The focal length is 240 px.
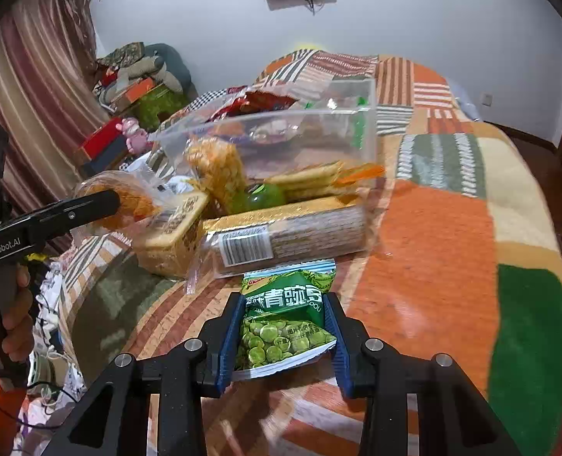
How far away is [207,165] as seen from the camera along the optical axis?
0.568 ft

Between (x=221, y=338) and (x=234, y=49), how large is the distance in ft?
5.913

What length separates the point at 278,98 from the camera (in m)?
0.289

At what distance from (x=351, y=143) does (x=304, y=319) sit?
15.2 centimetres

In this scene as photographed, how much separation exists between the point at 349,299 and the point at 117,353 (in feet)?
0.560

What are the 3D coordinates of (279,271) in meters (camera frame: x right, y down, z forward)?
(-0.001, 0.023, 0.127)

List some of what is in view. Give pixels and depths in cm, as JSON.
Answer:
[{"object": "green pea packet", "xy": [284, 318], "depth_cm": 10.2}, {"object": "patchwork quilt", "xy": [443, 237], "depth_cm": 15.1}, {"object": "yellow-orange packet", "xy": [215, 172], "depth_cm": 17.6}, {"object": "cracker pack", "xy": [288, 233], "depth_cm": 14.4}, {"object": "green jelly cup", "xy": [265, 197], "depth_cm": 18.3}]

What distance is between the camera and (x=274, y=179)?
7.83 inches

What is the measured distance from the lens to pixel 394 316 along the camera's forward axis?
0.392 feet

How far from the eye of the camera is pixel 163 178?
352mm

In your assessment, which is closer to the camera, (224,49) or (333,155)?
(333,155)

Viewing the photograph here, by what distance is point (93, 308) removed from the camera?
17.1 cm

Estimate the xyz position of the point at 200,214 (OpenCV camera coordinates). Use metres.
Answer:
(-0.065, -0.012, 0.185)

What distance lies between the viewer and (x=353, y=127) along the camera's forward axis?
0.578 feet

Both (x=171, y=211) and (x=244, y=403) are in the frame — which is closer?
(x=244, y=403)

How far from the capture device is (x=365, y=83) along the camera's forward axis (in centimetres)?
26.2

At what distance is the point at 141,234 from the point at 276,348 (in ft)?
0.474

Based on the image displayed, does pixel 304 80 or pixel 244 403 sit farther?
pixel 304 80
